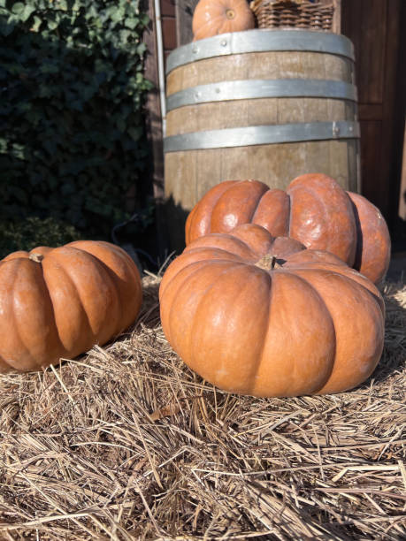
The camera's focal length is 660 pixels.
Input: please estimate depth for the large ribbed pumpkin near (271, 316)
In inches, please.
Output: The large ribbed pumpkin near (271, 316) has a depth from the camera of 49.2 inches.
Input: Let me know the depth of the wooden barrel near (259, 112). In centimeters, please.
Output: The camera is separated from the wooden barrel near (259, 112) by 186.9 centimeters.
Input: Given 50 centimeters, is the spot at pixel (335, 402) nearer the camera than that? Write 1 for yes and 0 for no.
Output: 0
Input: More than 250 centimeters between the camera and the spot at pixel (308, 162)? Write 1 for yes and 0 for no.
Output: 0
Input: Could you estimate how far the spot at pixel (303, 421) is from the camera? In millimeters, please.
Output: The spot at pixel (303, 421) sits 1246 millimeters from the camera.
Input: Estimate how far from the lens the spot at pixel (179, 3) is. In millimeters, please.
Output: The depth of the spot at pixel (179, 3) is 2369 millimeters.
